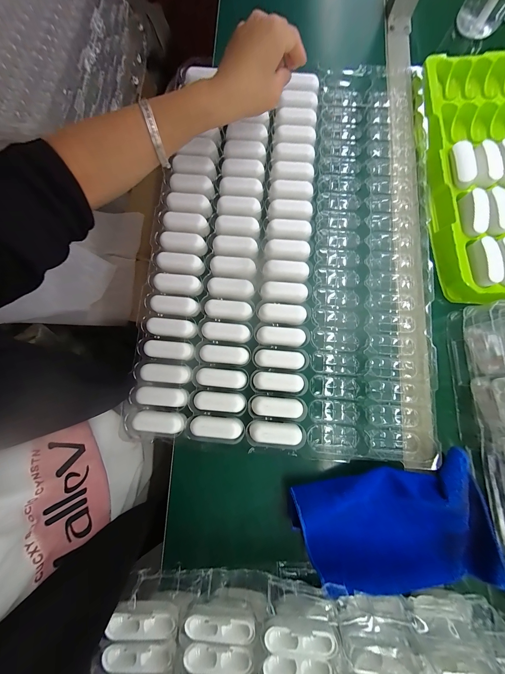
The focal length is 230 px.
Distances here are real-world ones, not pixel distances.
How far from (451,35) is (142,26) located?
91.3cm

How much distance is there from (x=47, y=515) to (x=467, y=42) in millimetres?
909

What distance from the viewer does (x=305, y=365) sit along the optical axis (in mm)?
302

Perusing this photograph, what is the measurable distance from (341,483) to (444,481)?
0.361 ft

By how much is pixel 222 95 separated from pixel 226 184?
3.74 inches

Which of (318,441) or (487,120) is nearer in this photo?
(318,441)

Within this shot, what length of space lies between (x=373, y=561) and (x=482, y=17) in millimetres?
860

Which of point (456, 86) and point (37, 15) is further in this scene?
point (37, 15)

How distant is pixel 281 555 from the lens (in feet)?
0.941

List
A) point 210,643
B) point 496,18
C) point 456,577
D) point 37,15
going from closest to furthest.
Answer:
1. point 210,643
2. point 456,577
3. point 496,18
4. point 37,15

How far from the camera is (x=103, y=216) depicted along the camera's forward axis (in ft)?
2.420

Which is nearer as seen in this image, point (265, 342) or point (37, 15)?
point (265, 342)

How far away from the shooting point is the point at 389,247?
1.119 feet

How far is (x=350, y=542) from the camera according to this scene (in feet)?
0.877

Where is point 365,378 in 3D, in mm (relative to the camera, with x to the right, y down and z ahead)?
(154, 56, 313)

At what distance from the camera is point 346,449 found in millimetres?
300

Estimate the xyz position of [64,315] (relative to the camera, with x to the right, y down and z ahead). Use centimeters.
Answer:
(-43.9, -5.0, 53.9)

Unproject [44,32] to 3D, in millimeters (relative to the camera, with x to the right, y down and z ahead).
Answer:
(-506, -740, 562)

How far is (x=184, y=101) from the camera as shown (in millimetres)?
252

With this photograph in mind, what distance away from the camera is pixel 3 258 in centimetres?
21.1

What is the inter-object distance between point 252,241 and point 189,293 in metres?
0.114

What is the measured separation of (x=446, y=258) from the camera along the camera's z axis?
33.4cm

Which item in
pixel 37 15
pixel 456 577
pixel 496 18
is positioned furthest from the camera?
pixel 37 15
